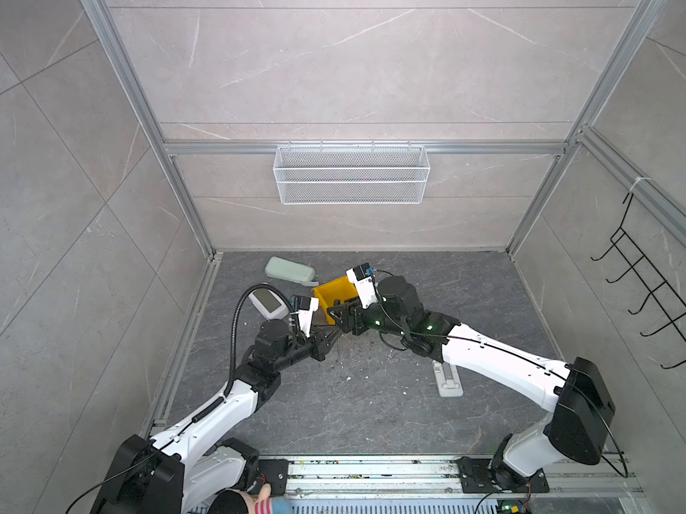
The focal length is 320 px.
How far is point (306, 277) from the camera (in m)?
1.104
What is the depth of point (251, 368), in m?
0.640
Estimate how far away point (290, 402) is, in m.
0.866
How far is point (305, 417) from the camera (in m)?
0.840
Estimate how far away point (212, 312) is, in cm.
105.4
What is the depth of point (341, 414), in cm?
84.7
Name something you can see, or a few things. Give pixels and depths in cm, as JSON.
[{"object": "pale green pouch", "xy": [292, 271], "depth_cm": 113.1}]
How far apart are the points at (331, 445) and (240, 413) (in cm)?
34.1
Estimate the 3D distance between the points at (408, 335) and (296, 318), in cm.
24.5
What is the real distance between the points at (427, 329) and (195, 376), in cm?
70.2
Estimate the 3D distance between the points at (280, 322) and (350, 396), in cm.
35.8
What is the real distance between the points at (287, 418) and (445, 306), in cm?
60.9
